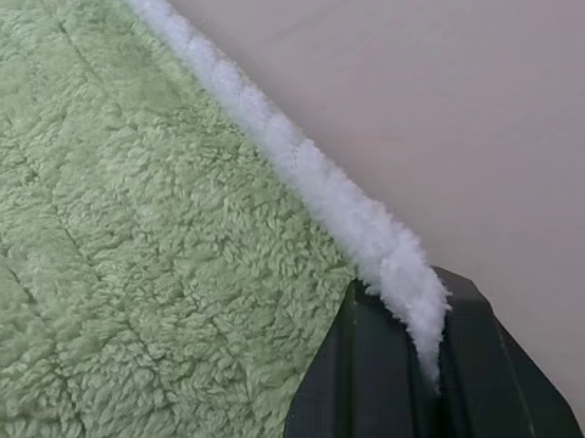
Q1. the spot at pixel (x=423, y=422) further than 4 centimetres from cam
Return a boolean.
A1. true

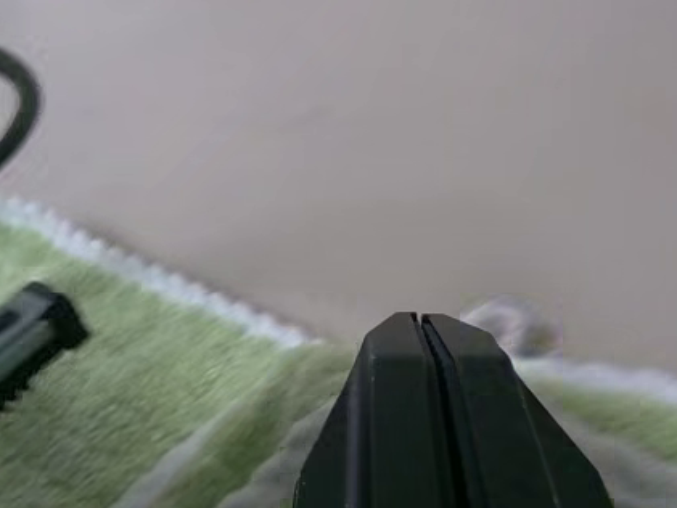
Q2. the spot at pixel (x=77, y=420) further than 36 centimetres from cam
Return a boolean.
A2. false

